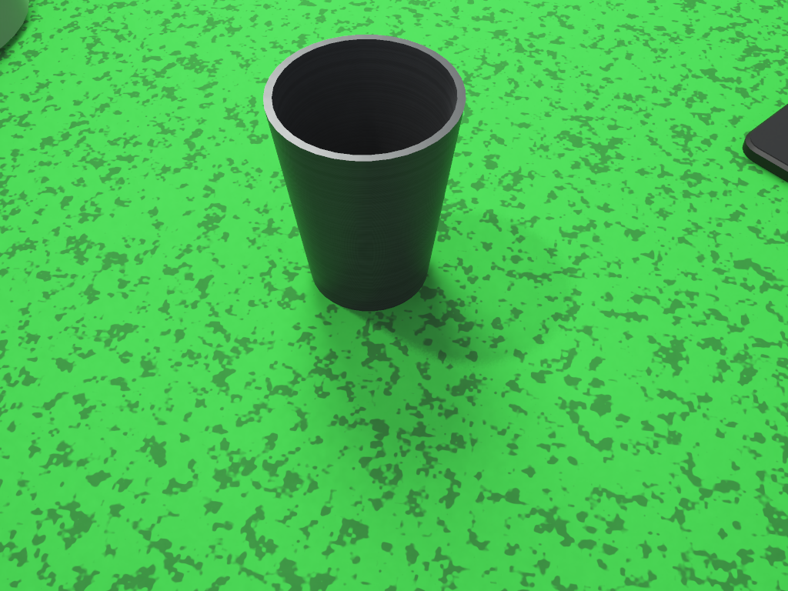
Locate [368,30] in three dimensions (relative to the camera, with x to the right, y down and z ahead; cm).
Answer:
(-1.4, -14.4, 50.6)

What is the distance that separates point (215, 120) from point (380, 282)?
0.15 m

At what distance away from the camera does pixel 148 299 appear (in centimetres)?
38.3

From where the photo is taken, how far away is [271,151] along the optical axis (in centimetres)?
44.2

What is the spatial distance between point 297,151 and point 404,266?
0.07m

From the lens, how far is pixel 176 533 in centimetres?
31.6

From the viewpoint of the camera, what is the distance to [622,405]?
13.76 inches

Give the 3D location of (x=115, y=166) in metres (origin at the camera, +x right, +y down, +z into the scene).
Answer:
(-0.131, -0.060, 0.435)

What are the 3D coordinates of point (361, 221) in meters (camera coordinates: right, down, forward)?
(-0.012, -0.026, 0.329)

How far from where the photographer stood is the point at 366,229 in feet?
1.09

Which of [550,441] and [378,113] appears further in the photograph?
[378,113]

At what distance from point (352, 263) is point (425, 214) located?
34 mm

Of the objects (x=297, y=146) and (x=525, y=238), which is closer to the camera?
(x=297, y=146)

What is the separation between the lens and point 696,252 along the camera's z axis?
0.40m

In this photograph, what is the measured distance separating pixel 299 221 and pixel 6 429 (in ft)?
0.43

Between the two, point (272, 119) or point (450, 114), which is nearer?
point (272, 119)

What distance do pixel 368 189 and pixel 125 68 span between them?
22.9 centimetres

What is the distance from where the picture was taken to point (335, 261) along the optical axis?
354 mm

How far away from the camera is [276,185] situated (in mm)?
427

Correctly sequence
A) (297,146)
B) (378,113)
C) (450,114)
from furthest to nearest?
1. (378,113)
2. (450,114)
3. (297,146)

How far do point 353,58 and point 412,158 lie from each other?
0.216 feet

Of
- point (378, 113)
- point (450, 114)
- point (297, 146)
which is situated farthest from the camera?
point (378, 113)

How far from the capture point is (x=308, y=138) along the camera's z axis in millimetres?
363
